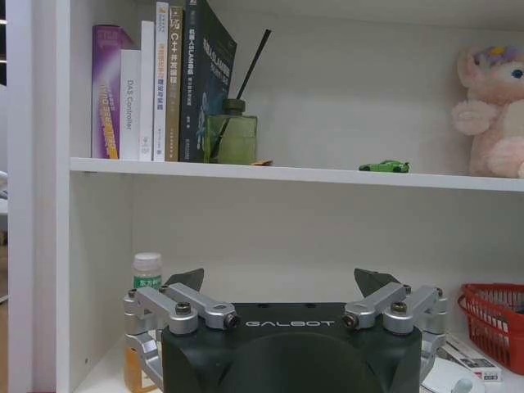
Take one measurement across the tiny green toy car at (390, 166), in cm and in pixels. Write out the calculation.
Actual size ≈ 7.5 cm
Endpoints: (361, 166), (408, 166)
Size in pixels = 408 − 361 = 47 px
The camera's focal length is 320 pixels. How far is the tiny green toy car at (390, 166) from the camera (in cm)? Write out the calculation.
Distance from the camera = focal length × actual size / size in pixels = 320 × 7.5 / 47 = 51.1 cm
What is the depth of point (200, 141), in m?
0.520
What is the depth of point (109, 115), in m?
0.492
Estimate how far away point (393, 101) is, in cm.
68.7
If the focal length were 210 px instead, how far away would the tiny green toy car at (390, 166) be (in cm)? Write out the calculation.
Distance from the camera = focal length × actual size / size in pixels = 210 × 7.5 / 47 = 33.5 cm
